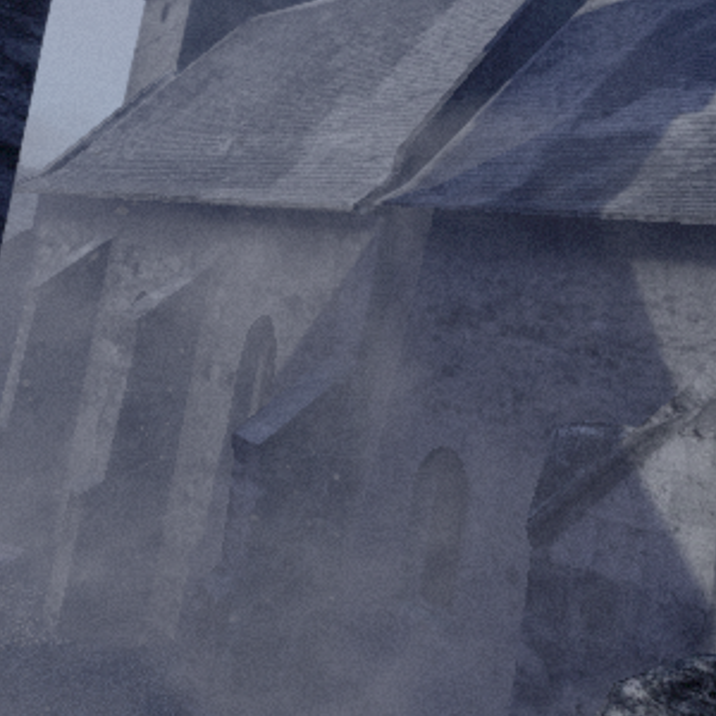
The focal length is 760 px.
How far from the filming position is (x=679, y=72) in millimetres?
9204

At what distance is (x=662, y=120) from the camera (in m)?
8.58

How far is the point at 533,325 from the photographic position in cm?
895

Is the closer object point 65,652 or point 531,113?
point 531,113

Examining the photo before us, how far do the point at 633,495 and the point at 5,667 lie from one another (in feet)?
35.0

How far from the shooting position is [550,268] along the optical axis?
345 inches

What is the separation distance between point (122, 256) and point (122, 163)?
2690 mm

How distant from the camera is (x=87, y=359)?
1765 cm

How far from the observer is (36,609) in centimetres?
1364

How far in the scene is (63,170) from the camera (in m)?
20.5

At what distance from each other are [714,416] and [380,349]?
282 inches

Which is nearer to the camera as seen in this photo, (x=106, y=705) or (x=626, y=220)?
(x=626, y=220)

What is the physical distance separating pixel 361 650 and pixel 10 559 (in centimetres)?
857

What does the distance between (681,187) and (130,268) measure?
1205 centimetres

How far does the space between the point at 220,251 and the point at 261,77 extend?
576 cm

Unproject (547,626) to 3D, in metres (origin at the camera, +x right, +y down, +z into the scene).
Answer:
(1.18, 1.59, 4.75)

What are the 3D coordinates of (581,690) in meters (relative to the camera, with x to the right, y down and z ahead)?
(1.34, 1.92, 4.63)

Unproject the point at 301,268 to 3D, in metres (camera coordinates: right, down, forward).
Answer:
(-0.78, -1.44, 12.04)

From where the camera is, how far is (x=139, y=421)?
45.7 ft

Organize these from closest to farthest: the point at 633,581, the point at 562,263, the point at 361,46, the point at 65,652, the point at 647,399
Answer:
the point at 633,581 < the point at 647,399 < the point at 562,263 < the point at 65,652 < the point at 361,46

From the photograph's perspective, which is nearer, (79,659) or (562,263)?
(562,263)

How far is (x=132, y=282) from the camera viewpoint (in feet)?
54.0

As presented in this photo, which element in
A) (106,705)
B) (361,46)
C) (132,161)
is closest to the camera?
(106,705)
